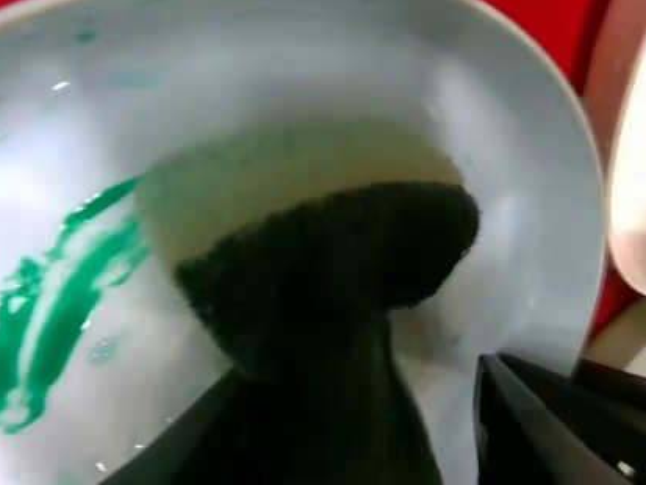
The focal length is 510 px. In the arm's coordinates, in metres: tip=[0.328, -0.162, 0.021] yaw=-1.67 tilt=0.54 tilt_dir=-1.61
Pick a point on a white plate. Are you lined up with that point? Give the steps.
White plate: pixel (180, 49)
Where the gripper would land: (355, 370)
Offset right in the picture ≈ -0.020 m
Offset up in the picture ≈ 0.058 m
Picture right, in the arm's axes = (cos(yaw), sin(yaw)) = (cos(-1.67), sin(-1.67)) = (-0.099, -0.995)
Picture up, in the arm's axes = (-sin(yaw), cos(yaw)) = (0.995, -0.099)
Move = offset right * picture right + offset up * picture up = -0.020 * (-0.099, -0.995) + 0.058 * (0.995, -0.099) = (0.060, 0.014) m
Goal = tip + move = (0.328, -0.162) + (0.060, 0.014) = (0.388, -0.148) m
Length of the move = sqrt(0.060^2 + 0.014^2) = 0.062 m
Lined up (within 0.02 m)? 0.062 >= 0.02, so no
